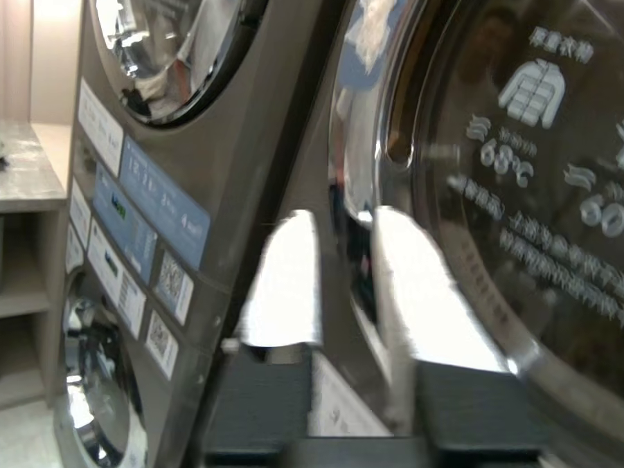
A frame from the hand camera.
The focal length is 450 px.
- viewer distance to the spot at (148, 379): 0.837 m
- more distant: the spot at (523, 65) or the spot at (50, 352): the spot at (50, 352)
- the spot at (300, 32) observed depth: 0.528 m
- the spot at (102, 361) range from camera: 1.063 m
- estimated depth of the spot at (96, 167): 0.933 m
